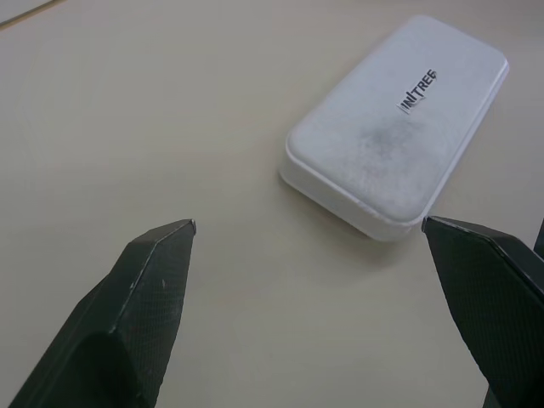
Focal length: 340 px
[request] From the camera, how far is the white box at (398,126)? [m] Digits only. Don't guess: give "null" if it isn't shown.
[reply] 0.166
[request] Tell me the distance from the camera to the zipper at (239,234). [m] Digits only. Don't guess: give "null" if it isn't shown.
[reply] null
